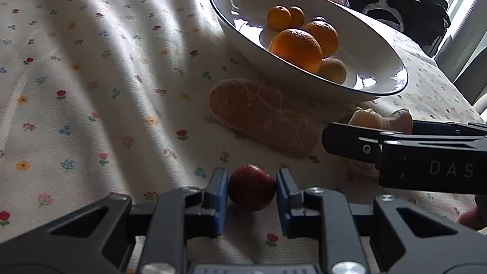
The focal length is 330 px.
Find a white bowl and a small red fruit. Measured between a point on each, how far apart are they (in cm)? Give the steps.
White bowl: pixel (240, 2), depth ≈ 32.5 cm
Small red fruit: pixel (252, 185), depth ≈ 14.0 cm
Offset in the image plane ≈ 13.7 cm
Depth offset = 32.5 - 14.0 = 18.5 cm
Straight-line distance = sqrt(offset in the image plane^2 + depth offset^2) = sqrt(13.7^2 + 18.5^2) = 23.0 cm
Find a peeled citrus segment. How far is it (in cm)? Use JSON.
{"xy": [382, 119], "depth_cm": 20.7}
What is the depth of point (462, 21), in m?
1.123
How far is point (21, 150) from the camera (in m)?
0.138
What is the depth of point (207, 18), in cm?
31.0
